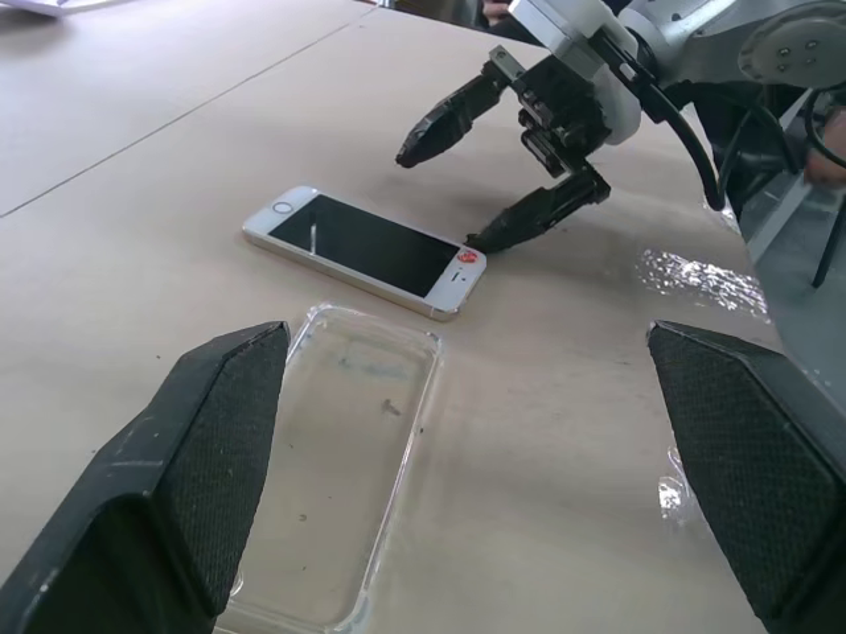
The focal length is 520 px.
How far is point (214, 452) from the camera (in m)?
0.068
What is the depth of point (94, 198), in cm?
25.9
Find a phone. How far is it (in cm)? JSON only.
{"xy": [364, 248], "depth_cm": 26.4}
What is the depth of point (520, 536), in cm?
16.8
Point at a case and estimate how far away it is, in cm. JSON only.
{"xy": [336, 462], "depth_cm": 17.9}
